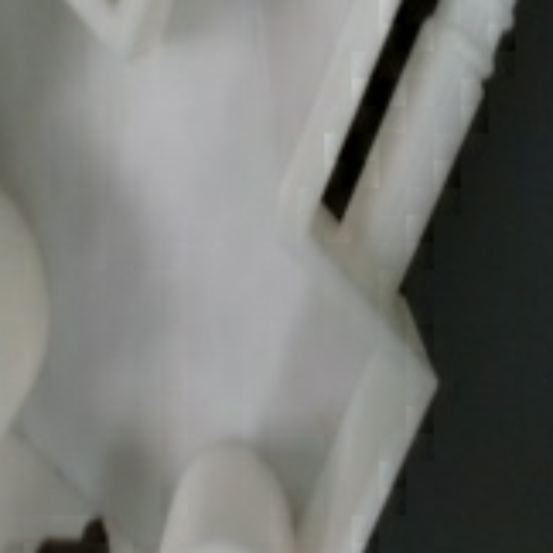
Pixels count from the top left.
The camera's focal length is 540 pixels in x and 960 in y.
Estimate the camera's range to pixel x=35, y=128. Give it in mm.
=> 124 millimeters.
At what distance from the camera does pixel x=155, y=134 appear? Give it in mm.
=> 124 millimeters.
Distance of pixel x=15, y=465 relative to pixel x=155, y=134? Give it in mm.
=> 55 millimeters.
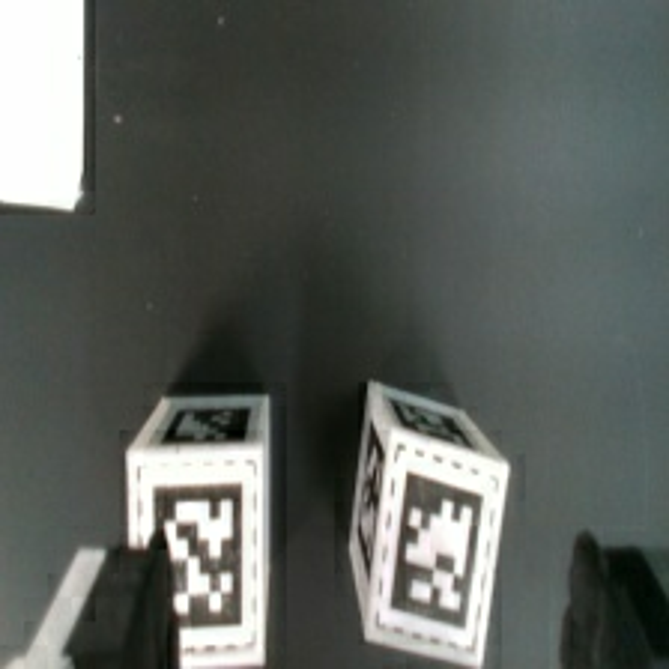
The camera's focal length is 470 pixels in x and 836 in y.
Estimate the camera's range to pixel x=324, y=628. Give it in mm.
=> 148 millimeters.
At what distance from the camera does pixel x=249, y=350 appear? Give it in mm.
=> 138 millimeters.
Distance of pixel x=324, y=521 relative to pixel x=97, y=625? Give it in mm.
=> 85 millimeters.
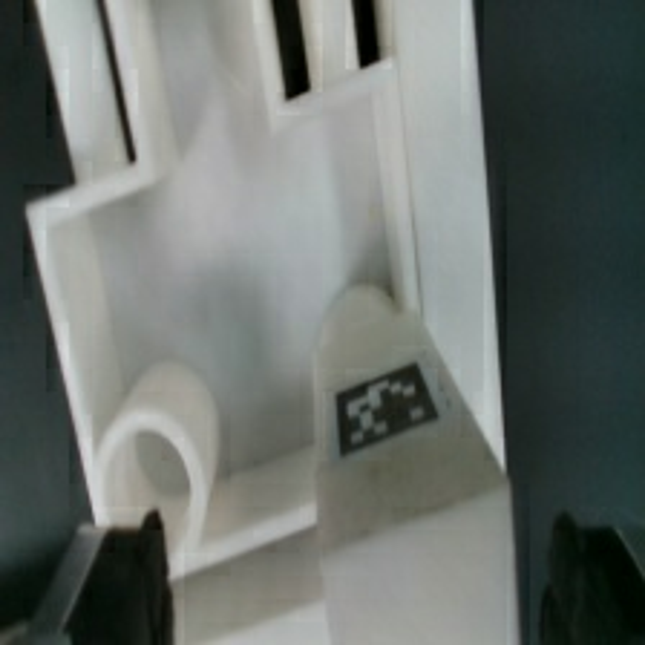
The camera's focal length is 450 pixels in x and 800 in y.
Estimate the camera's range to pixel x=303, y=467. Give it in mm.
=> 158 millimeters.
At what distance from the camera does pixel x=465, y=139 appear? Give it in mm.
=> 126 millimeters.
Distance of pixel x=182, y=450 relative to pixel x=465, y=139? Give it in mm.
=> 96 millimeters.
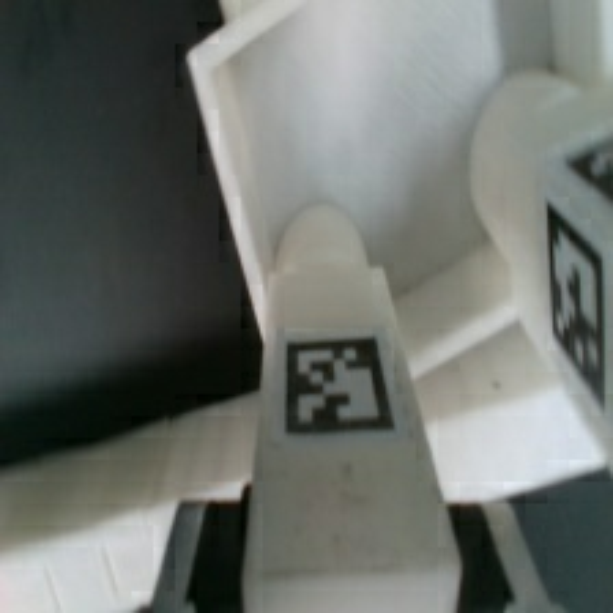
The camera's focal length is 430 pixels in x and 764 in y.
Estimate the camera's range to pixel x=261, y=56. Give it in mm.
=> 133 millimeters.
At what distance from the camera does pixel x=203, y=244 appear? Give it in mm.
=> 148 millimeters.
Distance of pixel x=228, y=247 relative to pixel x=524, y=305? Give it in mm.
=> 92 millimeters.
